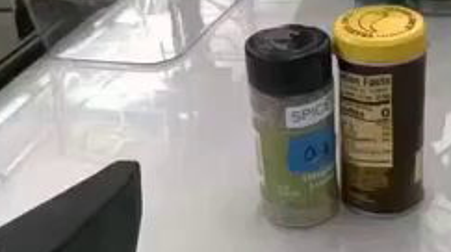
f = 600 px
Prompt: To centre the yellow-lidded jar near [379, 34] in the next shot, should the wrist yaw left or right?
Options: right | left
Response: right

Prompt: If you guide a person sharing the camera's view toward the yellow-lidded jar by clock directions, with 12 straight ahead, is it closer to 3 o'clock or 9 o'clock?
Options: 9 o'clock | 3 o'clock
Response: 3 o'clock

